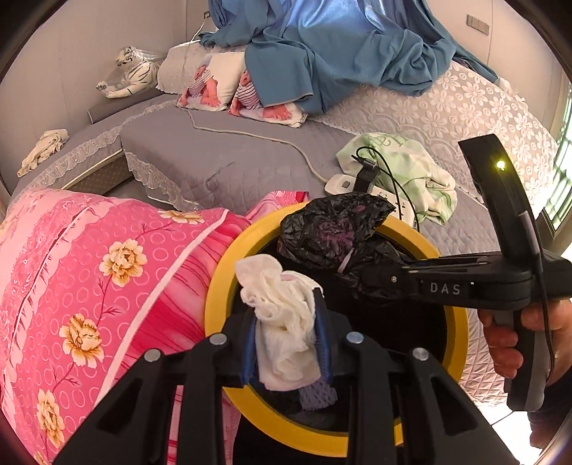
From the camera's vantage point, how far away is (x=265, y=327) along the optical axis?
10.1cm

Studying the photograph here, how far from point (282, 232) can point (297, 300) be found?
0.394 ft

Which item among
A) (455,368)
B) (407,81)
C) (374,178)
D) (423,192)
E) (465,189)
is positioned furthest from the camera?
(465,189)

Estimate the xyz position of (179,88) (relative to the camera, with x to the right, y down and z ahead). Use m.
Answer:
(-0.841, -1.212, 1.255)

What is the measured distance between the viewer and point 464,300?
0.09m

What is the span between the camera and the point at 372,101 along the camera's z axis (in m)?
0.66

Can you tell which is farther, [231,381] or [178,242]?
[178,242]

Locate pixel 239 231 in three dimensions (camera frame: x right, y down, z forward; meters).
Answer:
(-0.052, -0.013, 0.237)

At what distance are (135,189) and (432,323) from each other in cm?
150.3

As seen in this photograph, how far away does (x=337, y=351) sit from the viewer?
7.2 cm

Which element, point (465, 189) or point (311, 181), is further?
point (465, 189)

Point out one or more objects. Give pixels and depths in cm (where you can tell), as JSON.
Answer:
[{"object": "crumpled white tissue", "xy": [281, 317], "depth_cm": 10.1}, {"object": "bag", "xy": [332, 232], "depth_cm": 20.6}, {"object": "toy tiger", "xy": [128, 71]}, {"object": "blue cover", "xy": [339, 46]}, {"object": "pink flowered quilt", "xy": [89, 268]}, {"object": "yellow-rimmed black bin", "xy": [222, 286], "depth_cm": 18.5}]

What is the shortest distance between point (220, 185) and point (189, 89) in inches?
34.72

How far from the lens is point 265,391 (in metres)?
0.16

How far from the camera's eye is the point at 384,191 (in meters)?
0.43

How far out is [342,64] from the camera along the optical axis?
60.9cm

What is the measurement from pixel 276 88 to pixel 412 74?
1.689 feet

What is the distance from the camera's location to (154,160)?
0.64 meters
